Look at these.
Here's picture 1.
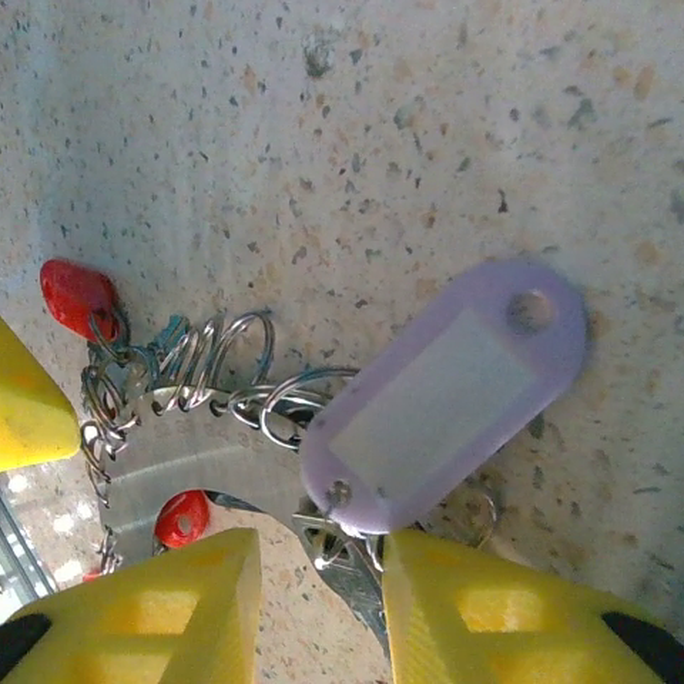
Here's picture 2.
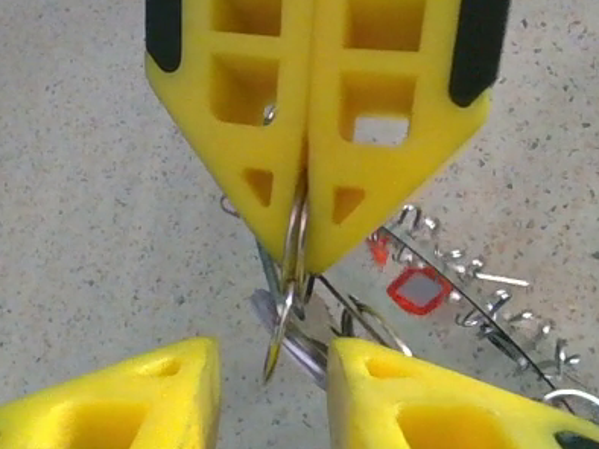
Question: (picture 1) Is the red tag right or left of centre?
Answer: Left

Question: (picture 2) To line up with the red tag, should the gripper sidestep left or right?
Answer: Right

